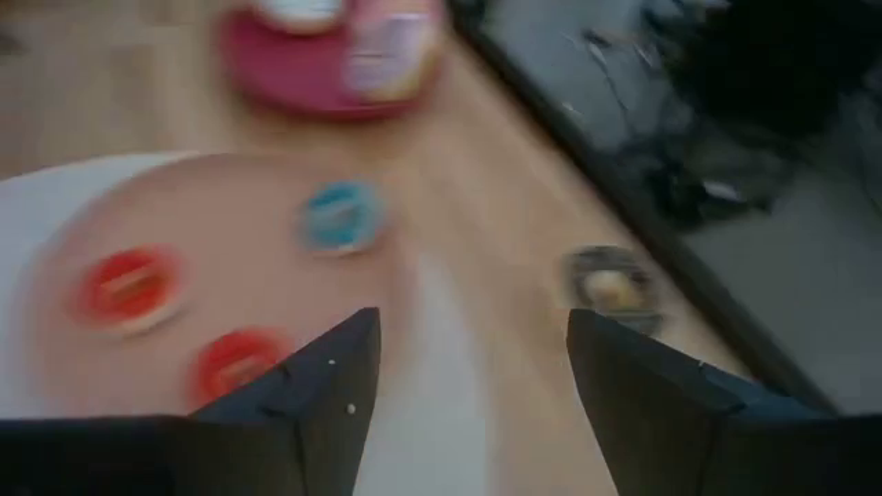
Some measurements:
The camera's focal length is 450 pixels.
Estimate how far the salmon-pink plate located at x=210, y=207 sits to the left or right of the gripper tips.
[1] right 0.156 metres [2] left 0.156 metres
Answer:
2
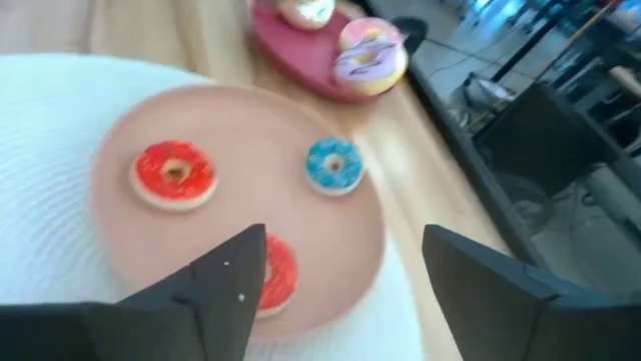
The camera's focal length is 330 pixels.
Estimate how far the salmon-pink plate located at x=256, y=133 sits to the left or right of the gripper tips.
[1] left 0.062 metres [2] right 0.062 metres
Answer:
1
